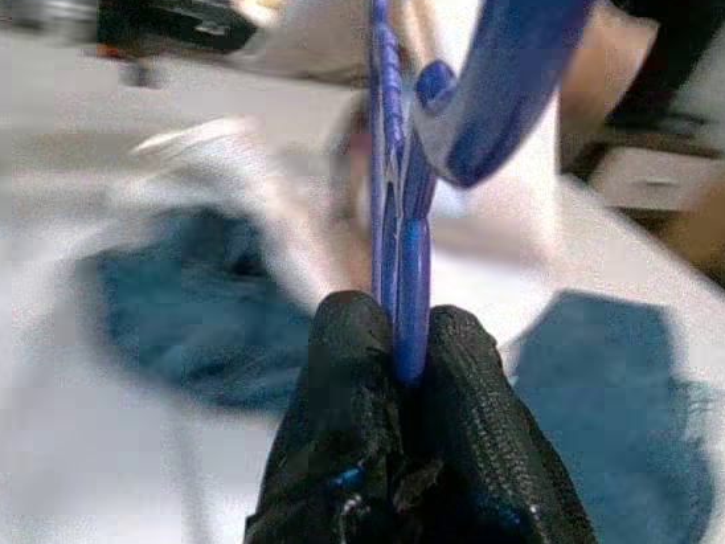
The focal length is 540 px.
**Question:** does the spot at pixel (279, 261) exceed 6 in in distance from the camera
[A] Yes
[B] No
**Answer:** A

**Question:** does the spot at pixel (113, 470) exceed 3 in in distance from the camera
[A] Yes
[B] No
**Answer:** A

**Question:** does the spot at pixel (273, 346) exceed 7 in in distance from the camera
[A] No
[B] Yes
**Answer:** B

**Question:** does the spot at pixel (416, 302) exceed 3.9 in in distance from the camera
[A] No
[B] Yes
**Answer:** A

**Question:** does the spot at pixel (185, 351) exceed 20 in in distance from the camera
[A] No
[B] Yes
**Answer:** A

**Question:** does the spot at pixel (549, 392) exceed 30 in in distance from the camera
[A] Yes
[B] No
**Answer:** B

